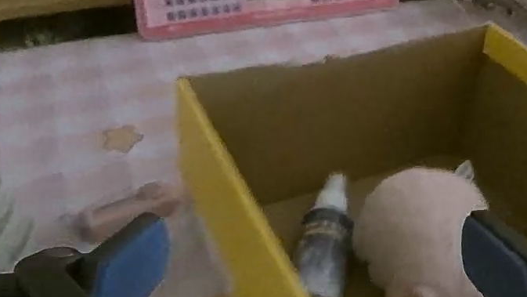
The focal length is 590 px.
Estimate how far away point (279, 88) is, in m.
0.368
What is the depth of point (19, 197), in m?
0.398
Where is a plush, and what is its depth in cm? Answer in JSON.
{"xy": [417, 246], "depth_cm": 30.8}
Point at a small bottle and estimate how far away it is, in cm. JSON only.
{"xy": [327, 238], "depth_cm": 35.1}
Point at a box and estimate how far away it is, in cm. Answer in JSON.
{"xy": [229, 168], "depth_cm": 27.1}
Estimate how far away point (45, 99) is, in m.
0.508
